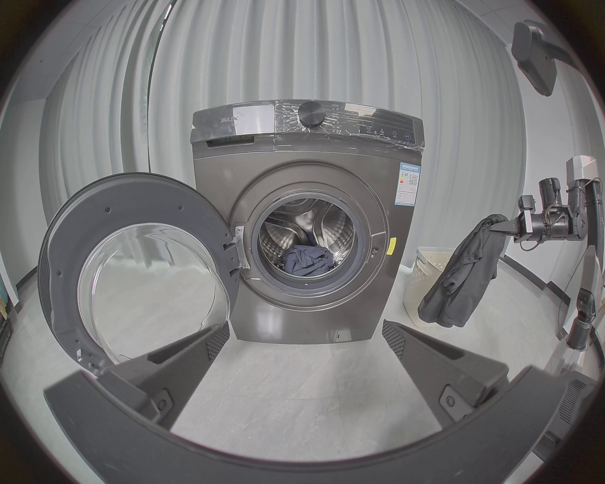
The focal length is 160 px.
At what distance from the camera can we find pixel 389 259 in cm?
45.9

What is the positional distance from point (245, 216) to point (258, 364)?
0.568 meters

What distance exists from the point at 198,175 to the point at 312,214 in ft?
1.521

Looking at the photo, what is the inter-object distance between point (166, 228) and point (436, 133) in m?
1.393

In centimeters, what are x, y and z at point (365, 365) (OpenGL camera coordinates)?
(25.1, -49.8, -53.4)

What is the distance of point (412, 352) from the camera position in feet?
0.211

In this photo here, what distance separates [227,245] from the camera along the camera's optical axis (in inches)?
15.36

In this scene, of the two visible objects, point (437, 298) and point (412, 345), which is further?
point (437, 298)

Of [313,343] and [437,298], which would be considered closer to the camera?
[437,298]

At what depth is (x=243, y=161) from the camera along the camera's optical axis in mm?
347

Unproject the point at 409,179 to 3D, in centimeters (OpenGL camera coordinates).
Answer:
(27.7, 16.1, -36.3)

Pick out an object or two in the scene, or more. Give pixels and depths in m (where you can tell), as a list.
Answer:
- open door (133, 271)
- drum (308, 239): 0.738 m

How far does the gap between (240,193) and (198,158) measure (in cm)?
14.5

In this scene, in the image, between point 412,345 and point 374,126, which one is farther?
point 374,126

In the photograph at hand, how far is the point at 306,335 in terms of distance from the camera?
596mm

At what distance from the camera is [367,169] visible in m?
0.356

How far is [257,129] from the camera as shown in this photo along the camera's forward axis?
0.310 meters

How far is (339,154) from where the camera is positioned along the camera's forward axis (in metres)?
0.342
